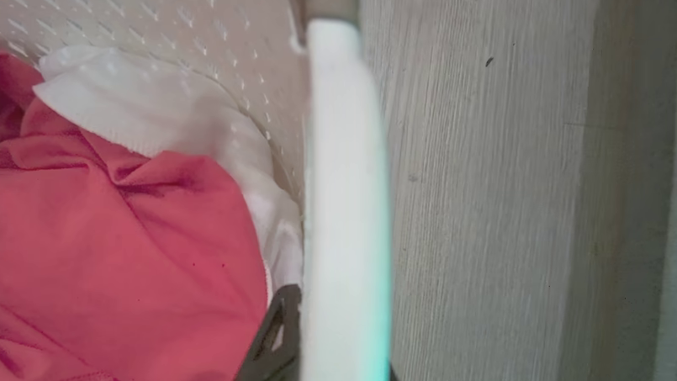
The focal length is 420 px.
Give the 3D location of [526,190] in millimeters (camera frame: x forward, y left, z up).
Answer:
(298, -131, -1)

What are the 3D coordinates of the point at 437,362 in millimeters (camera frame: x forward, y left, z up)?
(274, -66, -115)

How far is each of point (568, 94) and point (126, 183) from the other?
0.974 feet

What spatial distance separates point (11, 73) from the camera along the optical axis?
17.4 centimetres

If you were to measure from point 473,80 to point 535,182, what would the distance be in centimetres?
8.6

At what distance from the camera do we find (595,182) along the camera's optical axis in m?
0.299

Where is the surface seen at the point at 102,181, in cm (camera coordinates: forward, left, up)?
(16.6, 9.8, 0.4)

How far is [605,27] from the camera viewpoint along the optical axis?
33.1 centimetres

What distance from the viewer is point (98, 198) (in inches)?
6.42

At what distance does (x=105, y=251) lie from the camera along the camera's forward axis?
0.158 m

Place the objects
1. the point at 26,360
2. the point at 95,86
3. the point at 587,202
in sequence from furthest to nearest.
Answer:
the point at 587,202 > the point at 95,86 > the point at 26,360

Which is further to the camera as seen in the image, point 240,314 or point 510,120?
point 510,120

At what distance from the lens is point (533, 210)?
0.295 m

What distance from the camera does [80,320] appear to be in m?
0.154

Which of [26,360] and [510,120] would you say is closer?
[26,360]

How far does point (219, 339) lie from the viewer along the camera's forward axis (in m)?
0.155

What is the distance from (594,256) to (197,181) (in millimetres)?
265

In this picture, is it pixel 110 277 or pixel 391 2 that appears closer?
pixel 110 277

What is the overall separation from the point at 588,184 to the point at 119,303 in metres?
0.298

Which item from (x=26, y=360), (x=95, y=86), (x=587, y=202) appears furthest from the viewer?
(x=587, y=202)

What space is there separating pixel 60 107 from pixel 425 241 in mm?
226

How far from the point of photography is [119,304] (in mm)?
156

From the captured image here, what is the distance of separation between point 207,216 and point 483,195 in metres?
0.203
